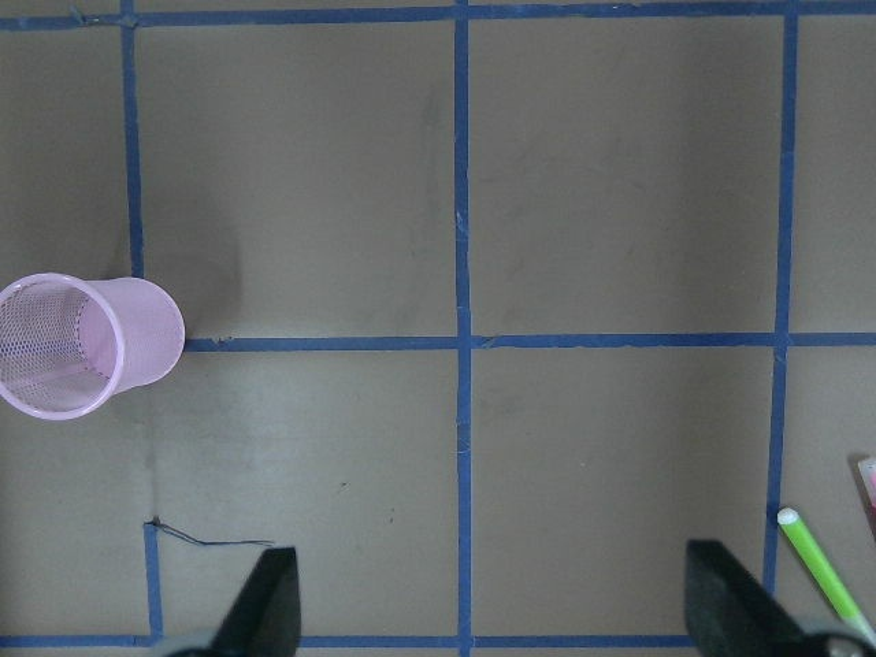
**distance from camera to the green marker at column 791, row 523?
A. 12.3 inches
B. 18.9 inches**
B

